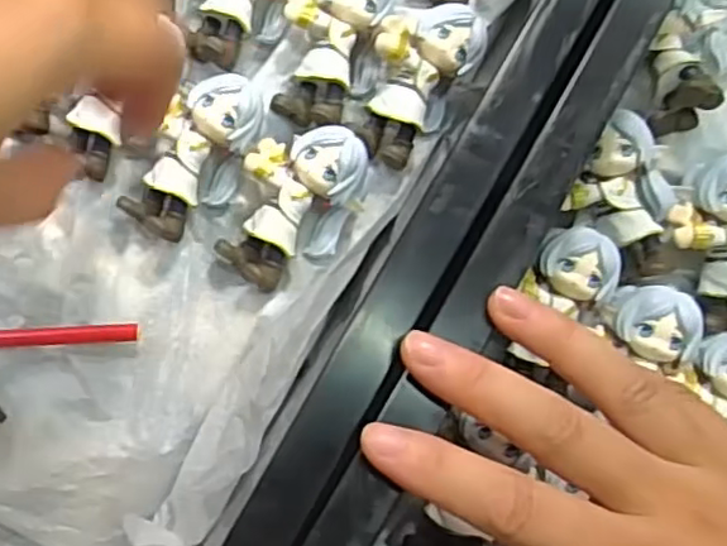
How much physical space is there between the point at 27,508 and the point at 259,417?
85 mm

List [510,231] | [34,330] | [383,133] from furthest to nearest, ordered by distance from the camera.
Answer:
[383,133], [34,330], [510,231]

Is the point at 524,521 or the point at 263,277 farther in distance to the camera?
the point at 263,277

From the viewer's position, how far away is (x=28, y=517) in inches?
9.55

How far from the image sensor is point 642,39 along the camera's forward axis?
0.821 feet

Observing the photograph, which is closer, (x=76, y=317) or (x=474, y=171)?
(x=474, y=171)

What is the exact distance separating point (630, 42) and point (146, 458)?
0.669ft

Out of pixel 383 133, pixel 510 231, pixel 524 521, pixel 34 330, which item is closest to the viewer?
pixel 524 521

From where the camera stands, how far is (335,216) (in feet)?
0.94

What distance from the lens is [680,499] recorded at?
208mm

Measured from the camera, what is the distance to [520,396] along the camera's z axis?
20.9cm

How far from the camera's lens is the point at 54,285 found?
266 millimetres

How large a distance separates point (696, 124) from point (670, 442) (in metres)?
0.14

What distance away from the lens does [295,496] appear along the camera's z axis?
209 millimetres

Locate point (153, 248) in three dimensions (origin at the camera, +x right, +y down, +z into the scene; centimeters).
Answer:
(-7.9, -0.9, 27.6)

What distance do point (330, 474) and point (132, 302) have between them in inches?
4.06

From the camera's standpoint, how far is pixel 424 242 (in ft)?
0.76

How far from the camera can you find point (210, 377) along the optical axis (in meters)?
0.26

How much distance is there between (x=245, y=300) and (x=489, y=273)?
0.09 metres

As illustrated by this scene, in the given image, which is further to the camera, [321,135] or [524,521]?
[321,135]

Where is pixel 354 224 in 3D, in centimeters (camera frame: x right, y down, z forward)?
(-0.5, -1.8, 29.0)

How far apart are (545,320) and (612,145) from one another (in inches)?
3.96

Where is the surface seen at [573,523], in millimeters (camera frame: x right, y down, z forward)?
(51, 62, 201)
